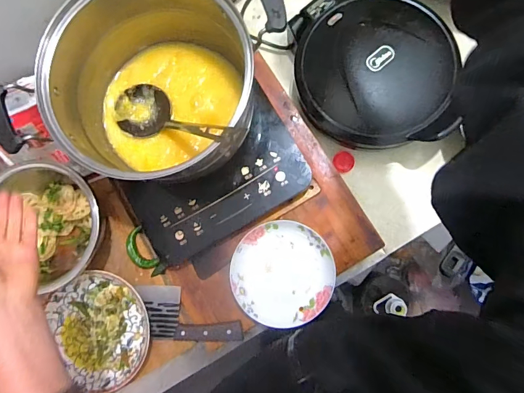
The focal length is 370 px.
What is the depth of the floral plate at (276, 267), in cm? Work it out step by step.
Edge pixels: (282, 219), (282, 328)
Actual span ≈ 18.8 cm
Apparent span = 328 - 219 = 109 px
Distance from the camera = focal length * actual span / apparent span = 370 * 18.8 / 109 = 63.8 cm
